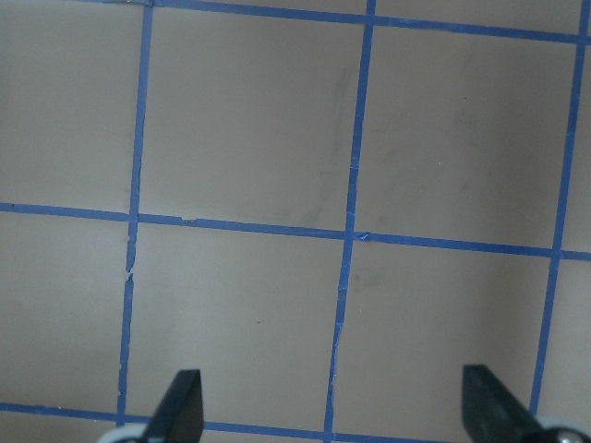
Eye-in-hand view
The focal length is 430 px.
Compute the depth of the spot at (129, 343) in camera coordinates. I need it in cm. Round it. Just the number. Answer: 49
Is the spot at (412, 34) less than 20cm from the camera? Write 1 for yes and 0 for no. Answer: 0
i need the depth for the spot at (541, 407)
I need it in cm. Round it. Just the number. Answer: 50
